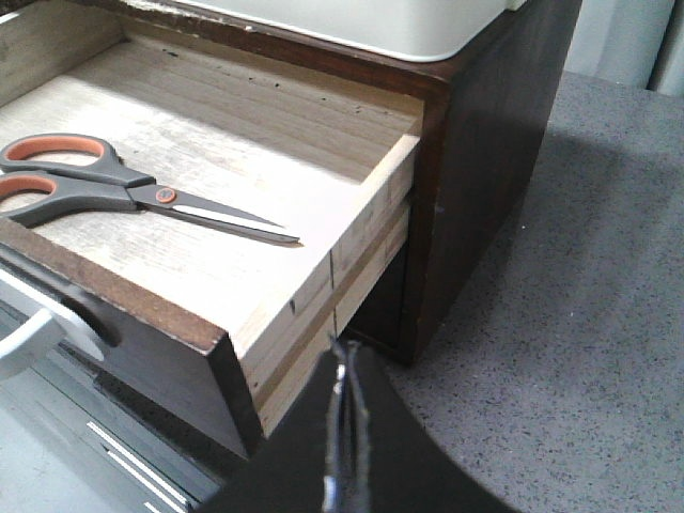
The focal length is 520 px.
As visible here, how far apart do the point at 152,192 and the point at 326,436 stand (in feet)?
0.79

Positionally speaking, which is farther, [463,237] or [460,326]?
[460,326]

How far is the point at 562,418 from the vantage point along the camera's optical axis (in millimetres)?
324

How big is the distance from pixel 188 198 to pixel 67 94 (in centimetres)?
17.1

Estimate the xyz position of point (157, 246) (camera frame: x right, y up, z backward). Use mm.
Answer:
(-97, -1, -269)

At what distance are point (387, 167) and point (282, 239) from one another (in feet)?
0.23

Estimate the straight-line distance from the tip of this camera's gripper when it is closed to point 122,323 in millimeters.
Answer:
86

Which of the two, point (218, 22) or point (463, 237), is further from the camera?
point (463, 237)

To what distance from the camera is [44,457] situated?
317 millimetres

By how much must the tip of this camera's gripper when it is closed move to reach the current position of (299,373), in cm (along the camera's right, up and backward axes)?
(-2.0, -2.0, -9.6)

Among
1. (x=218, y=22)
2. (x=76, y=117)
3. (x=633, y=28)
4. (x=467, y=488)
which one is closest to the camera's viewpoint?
(x=467, y=488)

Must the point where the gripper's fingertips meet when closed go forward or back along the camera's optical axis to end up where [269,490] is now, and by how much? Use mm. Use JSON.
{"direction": "back", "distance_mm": 50}

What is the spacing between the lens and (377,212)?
22.6 centimetres

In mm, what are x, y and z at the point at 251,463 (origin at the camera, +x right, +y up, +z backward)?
(-13, -31, -74)

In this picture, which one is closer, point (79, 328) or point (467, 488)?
point (467, 488)

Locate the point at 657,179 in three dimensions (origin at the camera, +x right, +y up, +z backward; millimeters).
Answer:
(294, 63, -499)

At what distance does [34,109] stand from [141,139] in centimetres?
9.7

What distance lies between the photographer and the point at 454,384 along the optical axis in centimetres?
34.2

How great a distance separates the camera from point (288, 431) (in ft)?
0.27

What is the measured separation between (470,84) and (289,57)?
0.282 ft

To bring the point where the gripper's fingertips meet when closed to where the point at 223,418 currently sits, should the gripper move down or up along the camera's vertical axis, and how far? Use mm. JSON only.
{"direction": "down", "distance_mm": 25}

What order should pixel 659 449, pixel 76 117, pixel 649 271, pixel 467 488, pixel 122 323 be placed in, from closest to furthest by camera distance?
pixel 467 488 → pixel 122 323 → pixel 659 449 → pixel 76 117 → pixel 649 271

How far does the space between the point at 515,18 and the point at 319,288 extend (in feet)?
0.56

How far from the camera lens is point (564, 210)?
0.47 m

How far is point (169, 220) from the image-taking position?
0.28m

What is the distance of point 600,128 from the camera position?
56.4cm

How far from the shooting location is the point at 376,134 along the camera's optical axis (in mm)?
327
